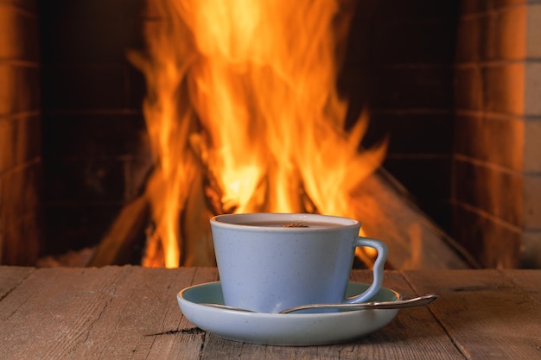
Operator: Determine the physical width of the cup handle at (376, 268). Report lengths in cm. No need to be exact. Just the number.
Robot: 2
Operator: Give the depth of the cup handle at (376, 268) relative to the camera. Report lengths in cm. No need to be exact. Just the number.
Robot: 74
Operator: Size comparison between the metal spoon and the cup handle at (376, 268), please. Which is bigger?
Robot: metal spoon
Operator: Next: overall length of the blue ceramic cup. Report lengths in cm. No need to be exact. Just the number.
Robot: 10
